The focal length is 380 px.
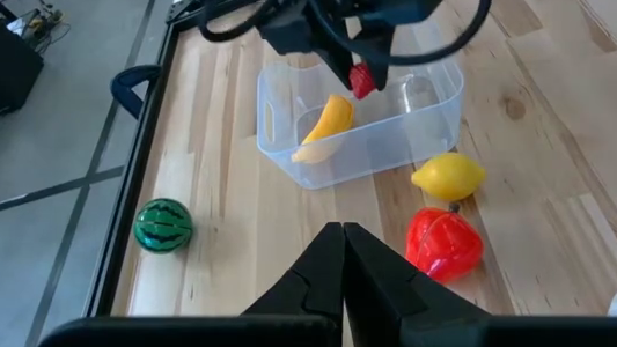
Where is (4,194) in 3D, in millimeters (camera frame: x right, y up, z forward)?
(-1983, -140, 2446)

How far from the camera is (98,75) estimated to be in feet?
9.468

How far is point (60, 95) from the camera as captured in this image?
2936mm

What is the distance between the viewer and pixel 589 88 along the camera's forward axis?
1.168 ft

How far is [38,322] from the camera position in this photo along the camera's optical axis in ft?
5.657

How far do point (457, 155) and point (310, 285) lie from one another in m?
0.297

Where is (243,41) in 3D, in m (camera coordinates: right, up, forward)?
(-0.109, 0.222, 0.632)

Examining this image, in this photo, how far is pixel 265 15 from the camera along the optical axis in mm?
304

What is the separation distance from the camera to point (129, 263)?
1.486 feet

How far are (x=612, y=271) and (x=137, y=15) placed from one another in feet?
12.173

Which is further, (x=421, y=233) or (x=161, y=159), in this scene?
(x=161, y=159)

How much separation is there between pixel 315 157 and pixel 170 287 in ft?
0.711

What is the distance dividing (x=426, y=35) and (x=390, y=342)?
1.429 ft

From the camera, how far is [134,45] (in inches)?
115.75

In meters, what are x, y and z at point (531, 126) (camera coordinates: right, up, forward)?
(0.216, 0.045, 0.357)

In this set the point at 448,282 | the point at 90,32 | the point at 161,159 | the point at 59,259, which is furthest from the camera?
the point at 90,32

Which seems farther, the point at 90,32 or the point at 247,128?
the point at 90,32

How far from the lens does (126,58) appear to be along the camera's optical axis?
2.877m

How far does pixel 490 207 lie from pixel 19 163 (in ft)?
10.282

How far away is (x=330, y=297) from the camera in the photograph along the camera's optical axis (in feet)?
0.208

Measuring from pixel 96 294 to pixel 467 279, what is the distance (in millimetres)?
396

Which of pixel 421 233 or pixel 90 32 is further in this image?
pixel 90 32

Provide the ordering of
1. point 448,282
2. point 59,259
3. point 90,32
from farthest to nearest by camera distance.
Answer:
point 90,32
point 59,259
point 448,282
